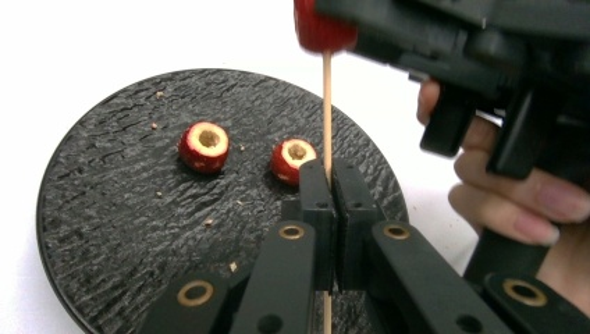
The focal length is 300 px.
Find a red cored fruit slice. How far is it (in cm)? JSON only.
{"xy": [203, 142], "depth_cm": 18.7}
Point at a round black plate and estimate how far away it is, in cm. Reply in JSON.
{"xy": [128, 205], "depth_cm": 15.6}
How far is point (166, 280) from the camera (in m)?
0.141
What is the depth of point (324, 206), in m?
0.080
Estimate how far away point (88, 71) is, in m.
0.222
